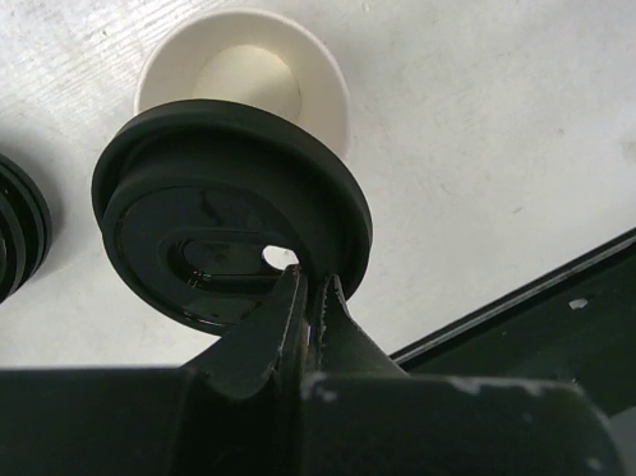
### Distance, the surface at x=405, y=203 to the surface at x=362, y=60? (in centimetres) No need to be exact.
~9cm.

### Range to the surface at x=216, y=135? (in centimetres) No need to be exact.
~13cm.

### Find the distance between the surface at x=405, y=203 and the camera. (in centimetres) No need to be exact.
~32cm.

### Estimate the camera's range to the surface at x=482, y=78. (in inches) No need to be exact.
~12in.

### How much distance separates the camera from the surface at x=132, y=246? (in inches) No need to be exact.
~6in.

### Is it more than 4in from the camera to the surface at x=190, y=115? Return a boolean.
True

